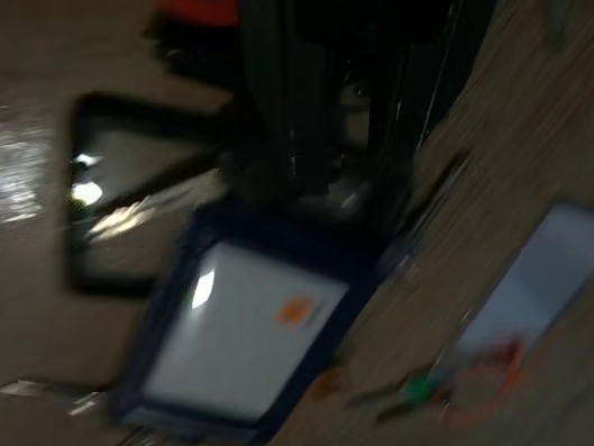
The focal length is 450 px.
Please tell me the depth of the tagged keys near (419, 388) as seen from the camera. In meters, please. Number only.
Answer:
0.237
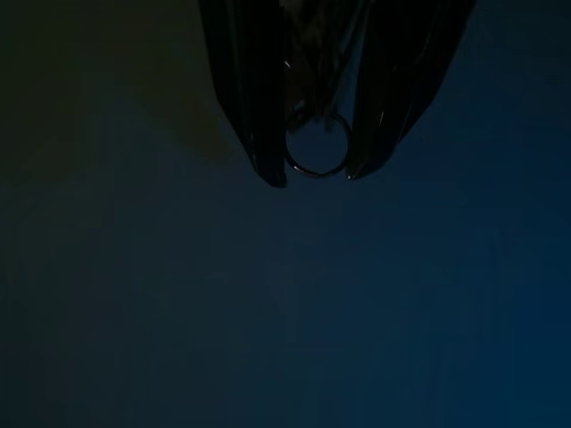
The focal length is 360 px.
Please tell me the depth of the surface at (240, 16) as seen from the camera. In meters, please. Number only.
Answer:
0.061
